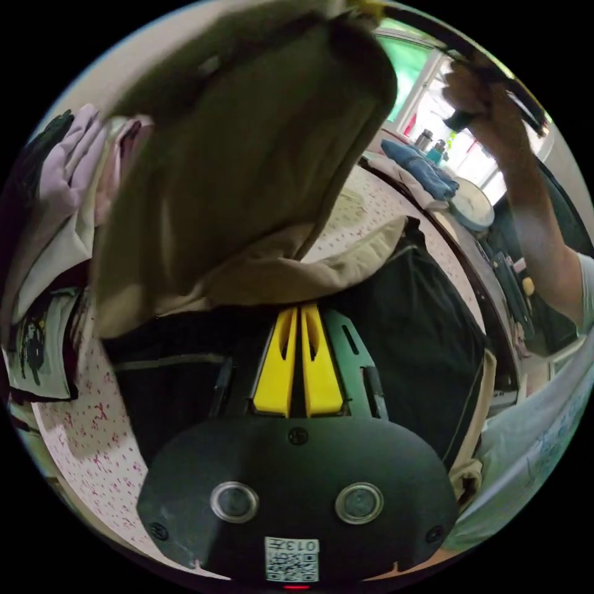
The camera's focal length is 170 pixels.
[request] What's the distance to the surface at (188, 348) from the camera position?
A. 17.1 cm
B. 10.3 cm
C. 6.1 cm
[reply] A
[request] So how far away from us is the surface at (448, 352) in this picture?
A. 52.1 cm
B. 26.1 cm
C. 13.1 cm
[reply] B
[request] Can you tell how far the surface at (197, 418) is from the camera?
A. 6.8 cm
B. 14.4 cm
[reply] B
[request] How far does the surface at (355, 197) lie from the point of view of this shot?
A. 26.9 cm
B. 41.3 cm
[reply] B
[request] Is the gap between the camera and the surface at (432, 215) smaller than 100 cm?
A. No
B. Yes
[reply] B
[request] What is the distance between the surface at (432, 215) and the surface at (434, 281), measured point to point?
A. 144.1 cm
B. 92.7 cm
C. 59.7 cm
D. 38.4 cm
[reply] D
